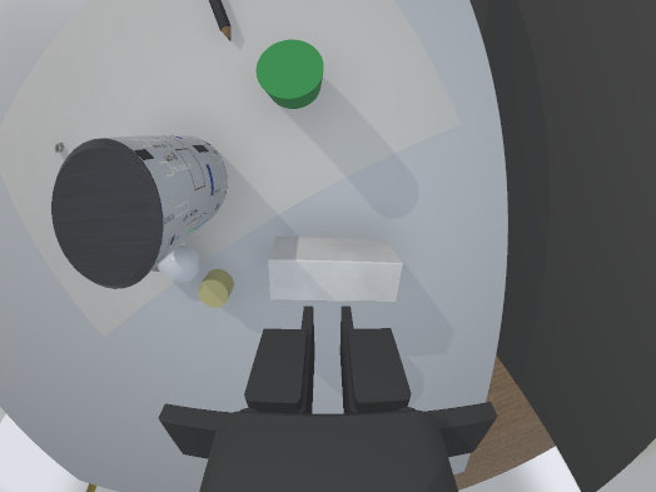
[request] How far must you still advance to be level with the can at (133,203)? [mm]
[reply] 9 millimeters
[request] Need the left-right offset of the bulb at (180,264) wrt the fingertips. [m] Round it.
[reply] Left by 0.11 meters
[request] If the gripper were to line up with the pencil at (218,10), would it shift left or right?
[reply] Left
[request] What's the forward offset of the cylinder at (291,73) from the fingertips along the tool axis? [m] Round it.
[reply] 0.08 meters
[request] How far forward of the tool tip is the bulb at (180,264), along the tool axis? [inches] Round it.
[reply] 4 inches
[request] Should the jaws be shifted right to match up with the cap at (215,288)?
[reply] No
